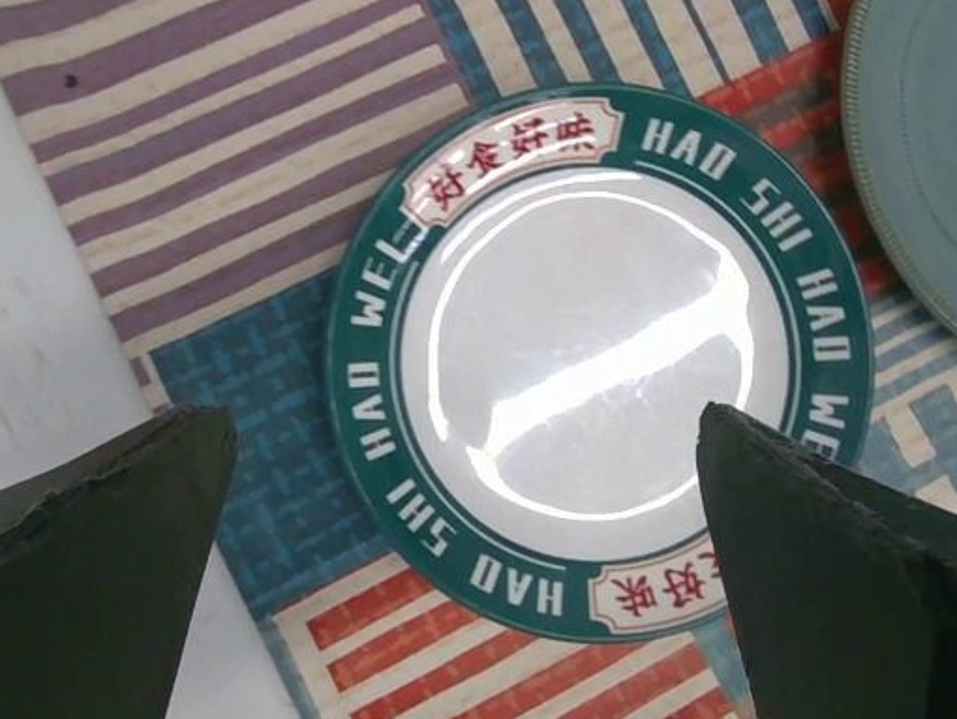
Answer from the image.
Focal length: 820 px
Which half of the picture would contain the part of the placemat at (243, 19), right or left, after a flip that keeps the left and right edges where they are?
left
Starting from the middle of the photo, should the arm slide right or left to touch the placemat at (243, 19)?
left
